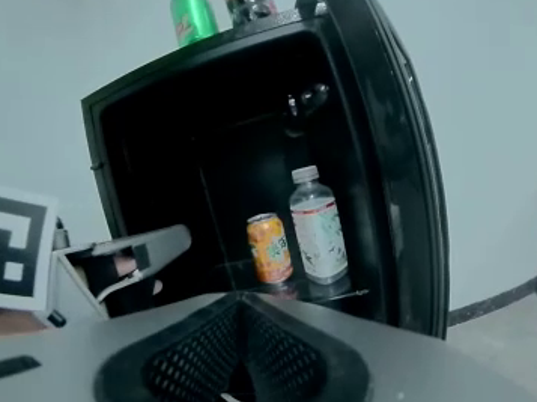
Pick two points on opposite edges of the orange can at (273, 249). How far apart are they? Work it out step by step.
Physical size ~ 6.2 cm
Endpoints: (252, 254), (288, 246)
Size in pixels = sqrt((288 - 252)**2 + (254 - 246)**2) = 37 px
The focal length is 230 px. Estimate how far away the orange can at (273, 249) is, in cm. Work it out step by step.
Depth = focal length * physical size / size in pixels = 230 * 6.2 / 37 = 38.5 cm
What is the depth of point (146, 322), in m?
0.076
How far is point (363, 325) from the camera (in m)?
0.072
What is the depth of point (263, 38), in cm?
23.8
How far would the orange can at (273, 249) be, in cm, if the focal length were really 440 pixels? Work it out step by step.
Depth = focal length * physical size / size in pixels = 440 * 6.2 / 37 = 73.7 cm
